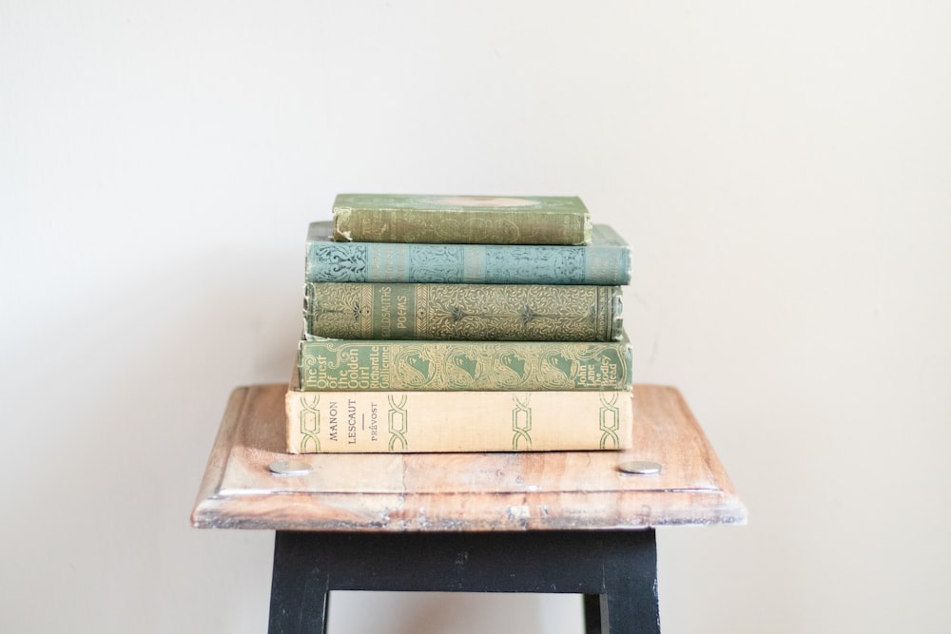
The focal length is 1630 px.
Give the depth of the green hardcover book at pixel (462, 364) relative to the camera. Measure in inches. 37.4in
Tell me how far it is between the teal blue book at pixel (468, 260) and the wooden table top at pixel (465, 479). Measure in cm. 12.8cm
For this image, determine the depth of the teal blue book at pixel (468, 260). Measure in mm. 950mm
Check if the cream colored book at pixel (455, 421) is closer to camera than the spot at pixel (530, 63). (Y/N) Y
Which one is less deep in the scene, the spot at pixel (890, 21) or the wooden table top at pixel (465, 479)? The wooden table top at pixel (465, 479)
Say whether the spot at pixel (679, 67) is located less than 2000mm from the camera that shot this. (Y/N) Y
